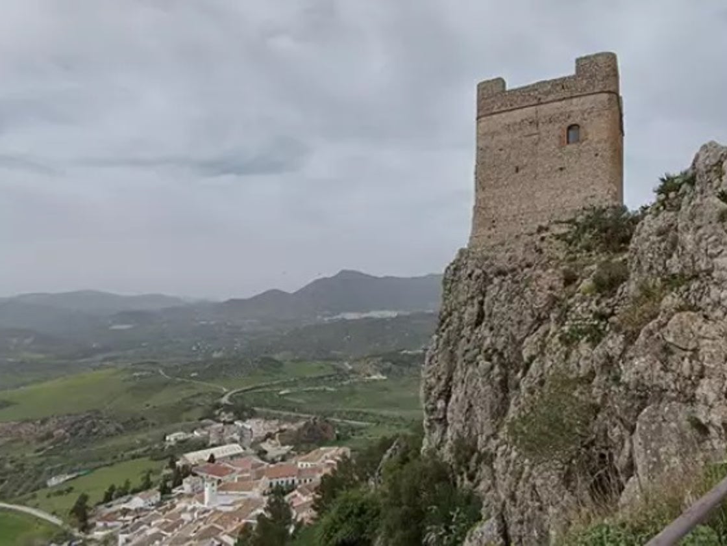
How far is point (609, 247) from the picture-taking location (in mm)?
15975

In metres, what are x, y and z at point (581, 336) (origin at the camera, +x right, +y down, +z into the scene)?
(4.71, 1.37, 13.59)

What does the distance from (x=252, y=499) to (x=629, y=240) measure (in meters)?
51.1

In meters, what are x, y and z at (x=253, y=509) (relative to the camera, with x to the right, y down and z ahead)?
(-9.34, 20.10, 53.41)

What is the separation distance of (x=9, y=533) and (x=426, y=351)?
2206 inches

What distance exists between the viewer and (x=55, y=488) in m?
75.4

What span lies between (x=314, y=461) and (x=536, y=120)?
5516 cm

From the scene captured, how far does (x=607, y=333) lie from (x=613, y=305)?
0.94 meters

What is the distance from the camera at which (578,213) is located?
678 inches

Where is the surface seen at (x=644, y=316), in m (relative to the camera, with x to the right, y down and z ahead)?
(5.21, 0.80, 11.66)

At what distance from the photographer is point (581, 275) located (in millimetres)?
15562

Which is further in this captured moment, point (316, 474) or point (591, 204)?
point (316, 474)

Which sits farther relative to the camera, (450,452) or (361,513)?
(361,513)

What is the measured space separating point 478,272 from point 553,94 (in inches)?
221

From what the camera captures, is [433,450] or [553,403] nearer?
[553,403]

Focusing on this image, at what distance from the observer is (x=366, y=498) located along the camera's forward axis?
23437 millimetres

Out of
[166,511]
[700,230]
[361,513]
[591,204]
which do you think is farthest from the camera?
[166,511]

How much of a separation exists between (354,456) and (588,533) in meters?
42.4

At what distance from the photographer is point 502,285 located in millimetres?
18062

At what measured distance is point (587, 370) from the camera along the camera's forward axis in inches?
499

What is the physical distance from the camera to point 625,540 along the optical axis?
5.47 m

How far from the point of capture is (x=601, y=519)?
6382 millimetres

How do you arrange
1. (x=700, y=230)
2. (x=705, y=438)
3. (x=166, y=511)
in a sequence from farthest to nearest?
(x=166, y=511) > (x=700, y=230) > (x=705, y=438)
